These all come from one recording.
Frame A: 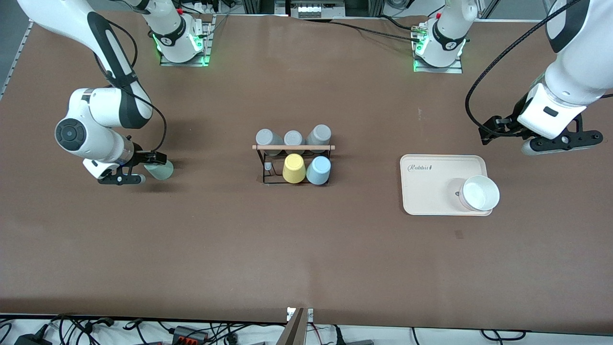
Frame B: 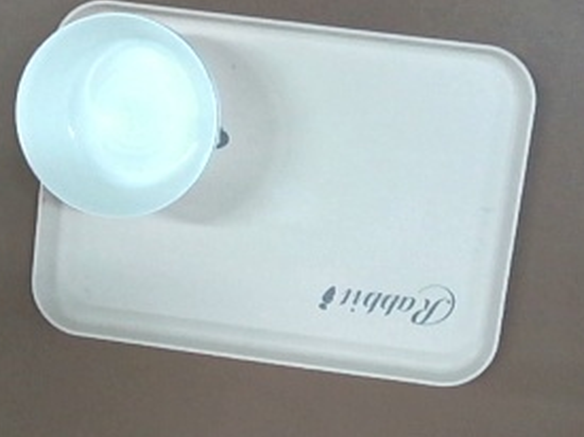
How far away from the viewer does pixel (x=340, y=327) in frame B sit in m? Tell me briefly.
Depth: 0.544 m.

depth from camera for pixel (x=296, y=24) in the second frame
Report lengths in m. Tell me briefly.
I'd estimate 0.510 m.

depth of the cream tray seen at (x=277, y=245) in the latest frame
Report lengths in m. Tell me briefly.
Roughly 0.537 m.

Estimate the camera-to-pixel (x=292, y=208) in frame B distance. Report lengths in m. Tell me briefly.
Roughly 0.532 m.

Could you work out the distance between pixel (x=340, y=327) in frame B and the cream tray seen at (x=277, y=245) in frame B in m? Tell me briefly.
roughly 0.068 m

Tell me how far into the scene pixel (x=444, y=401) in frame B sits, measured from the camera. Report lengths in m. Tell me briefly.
It's roughly 0.551 m from the lens.

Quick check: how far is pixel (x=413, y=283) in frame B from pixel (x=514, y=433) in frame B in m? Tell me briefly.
It comes to 0.122 m.

